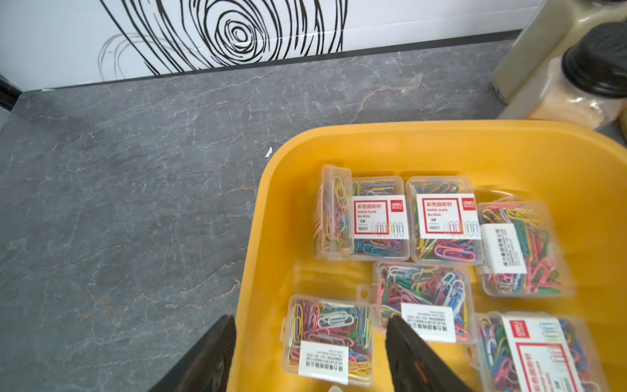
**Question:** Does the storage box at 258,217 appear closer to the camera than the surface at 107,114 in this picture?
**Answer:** yes

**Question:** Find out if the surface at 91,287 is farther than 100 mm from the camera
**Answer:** yes

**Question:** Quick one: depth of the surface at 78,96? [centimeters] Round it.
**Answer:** 34 cm

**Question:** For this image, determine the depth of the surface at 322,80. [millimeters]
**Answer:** 284 mm

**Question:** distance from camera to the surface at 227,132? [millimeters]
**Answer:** 276 mm

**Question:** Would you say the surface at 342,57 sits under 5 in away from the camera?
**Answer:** no

